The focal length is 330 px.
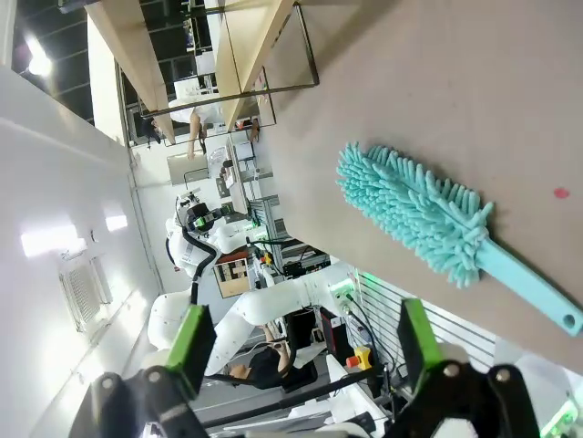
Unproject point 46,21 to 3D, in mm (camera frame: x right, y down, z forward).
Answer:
(-4242, -3511, 3731)

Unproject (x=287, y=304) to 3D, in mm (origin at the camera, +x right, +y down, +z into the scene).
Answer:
(-10, 258, 1040)

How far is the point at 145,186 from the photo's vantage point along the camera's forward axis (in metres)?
6.179

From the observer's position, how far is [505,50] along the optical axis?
0.728ft

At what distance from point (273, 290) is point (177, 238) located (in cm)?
37.2

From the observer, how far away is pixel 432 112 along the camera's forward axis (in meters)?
0.353

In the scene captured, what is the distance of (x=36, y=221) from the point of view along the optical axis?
87.61 inches

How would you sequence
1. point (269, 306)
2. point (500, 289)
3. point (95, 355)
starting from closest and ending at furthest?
point (500, 289) → point (269, 306) → point (95, 355)

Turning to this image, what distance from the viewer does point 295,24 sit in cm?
65.4

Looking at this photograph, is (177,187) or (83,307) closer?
(83,307)

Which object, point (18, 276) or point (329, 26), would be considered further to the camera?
point (18, 276)

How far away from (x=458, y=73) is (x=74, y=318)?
3.210m

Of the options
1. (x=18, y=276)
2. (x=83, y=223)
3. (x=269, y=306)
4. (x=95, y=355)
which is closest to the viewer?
(x=269, y=306)

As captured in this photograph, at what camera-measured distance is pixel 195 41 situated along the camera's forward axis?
5.488 m

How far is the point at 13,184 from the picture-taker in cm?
192.1

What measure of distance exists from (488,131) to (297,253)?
2.533 metres

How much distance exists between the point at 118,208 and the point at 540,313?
5563 millimetres

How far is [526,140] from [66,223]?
3.592 m

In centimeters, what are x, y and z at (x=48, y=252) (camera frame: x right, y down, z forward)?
(-212.0, 24.8, 233.0)

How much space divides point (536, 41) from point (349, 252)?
58.4 centimetres

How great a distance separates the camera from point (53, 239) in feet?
8.072

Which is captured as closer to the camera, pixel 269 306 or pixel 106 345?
pixel 269 306

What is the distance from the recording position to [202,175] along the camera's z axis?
21.066 ft
